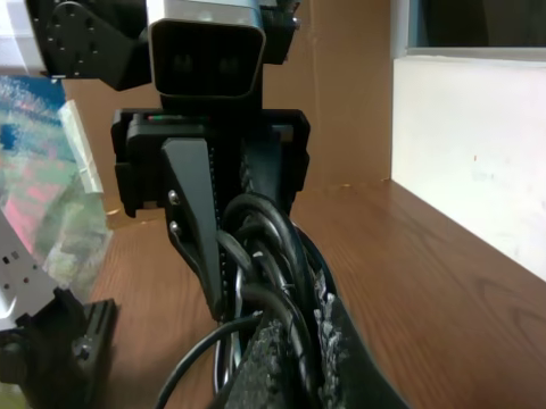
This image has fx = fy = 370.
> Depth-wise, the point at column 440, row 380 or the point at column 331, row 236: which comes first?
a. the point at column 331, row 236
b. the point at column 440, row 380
b
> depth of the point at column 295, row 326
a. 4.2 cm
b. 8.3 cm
b
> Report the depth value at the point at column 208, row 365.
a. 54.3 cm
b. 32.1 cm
a
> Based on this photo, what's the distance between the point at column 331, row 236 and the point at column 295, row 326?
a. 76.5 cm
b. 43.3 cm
a
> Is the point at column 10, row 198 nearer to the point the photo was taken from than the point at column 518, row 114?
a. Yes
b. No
b
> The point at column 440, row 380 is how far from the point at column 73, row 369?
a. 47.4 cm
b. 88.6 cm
a
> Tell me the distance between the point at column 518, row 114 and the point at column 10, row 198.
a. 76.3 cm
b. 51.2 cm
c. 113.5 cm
c
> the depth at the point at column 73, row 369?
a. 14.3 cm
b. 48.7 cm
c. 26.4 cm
b
